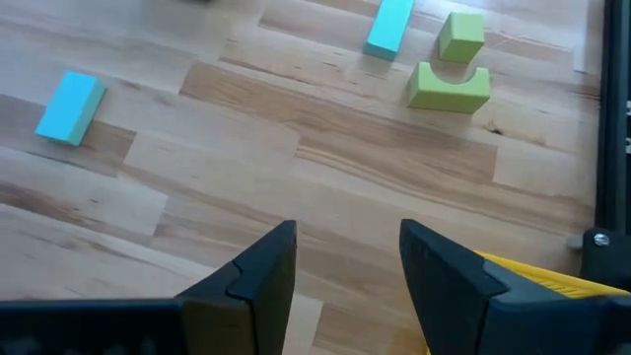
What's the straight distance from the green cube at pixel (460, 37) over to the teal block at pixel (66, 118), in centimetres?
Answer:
34.7 cm
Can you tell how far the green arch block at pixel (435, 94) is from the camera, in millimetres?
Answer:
269 mm
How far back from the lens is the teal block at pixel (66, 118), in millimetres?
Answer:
268 mm
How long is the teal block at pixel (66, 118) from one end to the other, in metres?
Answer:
0.063 m
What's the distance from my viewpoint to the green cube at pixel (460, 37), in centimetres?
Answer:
27.9 cm
